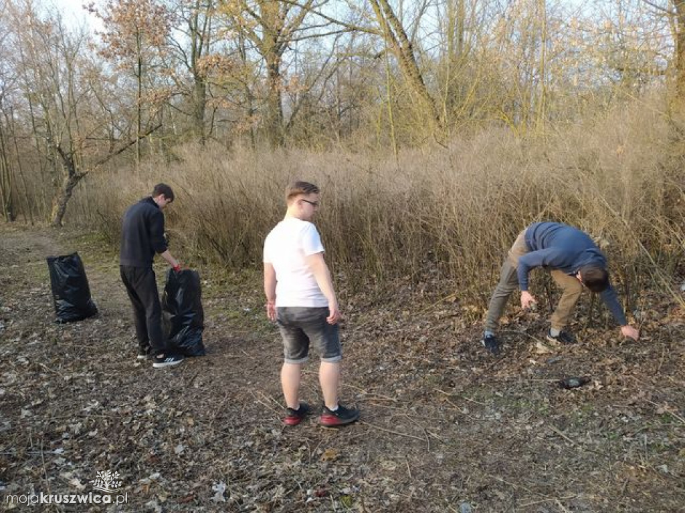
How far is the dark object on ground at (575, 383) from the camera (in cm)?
354.9
